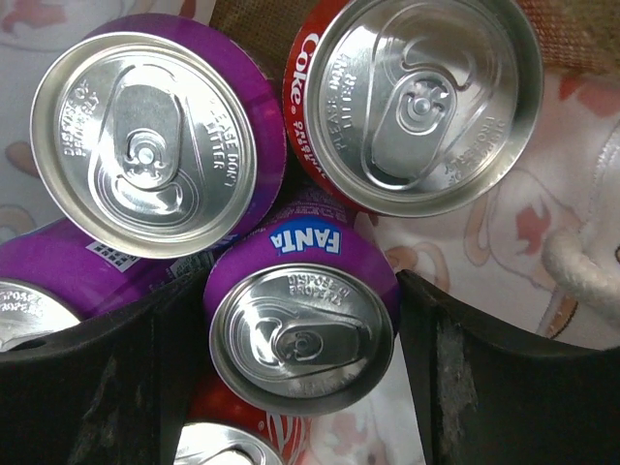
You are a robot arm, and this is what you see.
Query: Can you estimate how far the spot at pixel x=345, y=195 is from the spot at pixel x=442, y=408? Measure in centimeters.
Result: Looks like 5.7 centimeters.
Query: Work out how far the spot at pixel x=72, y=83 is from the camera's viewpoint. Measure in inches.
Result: It's about 3.4 inches away.
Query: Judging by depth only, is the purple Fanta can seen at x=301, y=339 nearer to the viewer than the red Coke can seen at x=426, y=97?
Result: No
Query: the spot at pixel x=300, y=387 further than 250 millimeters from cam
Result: No
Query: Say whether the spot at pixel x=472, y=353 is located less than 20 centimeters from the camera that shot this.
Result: Yes
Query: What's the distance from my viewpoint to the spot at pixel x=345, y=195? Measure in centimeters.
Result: I'd say 9.5 centimeters.
